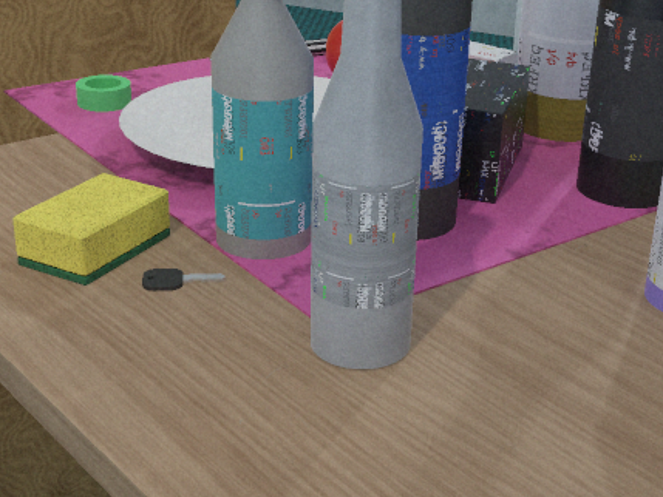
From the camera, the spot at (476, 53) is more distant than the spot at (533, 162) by 163 millimetres.
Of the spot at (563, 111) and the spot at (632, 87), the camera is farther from the spot at (563, 111).
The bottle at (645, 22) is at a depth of 784 millimetres.
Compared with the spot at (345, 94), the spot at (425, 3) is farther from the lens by 136 millimetres.
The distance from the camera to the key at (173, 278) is 731 millimetres.
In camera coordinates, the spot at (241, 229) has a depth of 753 millimetres.
